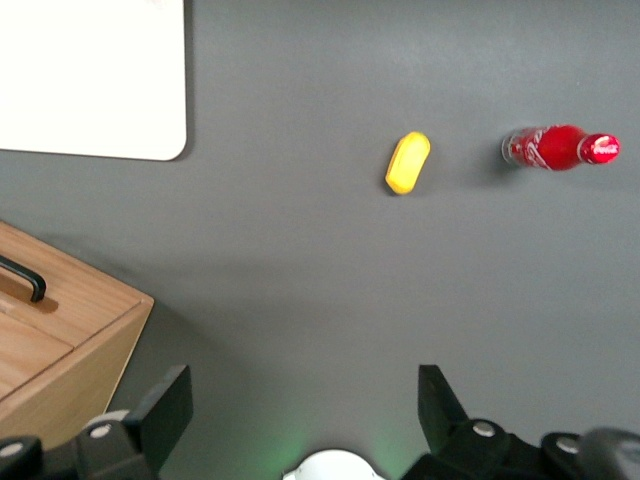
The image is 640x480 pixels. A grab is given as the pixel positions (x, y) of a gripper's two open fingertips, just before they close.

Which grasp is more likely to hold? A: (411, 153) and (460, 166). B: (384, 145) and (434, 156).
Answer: B

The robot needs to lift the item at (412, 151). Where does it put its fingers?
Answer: [[384, 153], [423, 170]]

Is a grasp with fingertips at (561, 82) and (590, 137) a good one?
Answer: No

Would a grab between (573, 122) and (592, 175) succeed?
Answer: Yes

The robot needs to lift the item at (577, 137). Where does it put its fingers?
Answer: [[573, 173], [583, 121]]

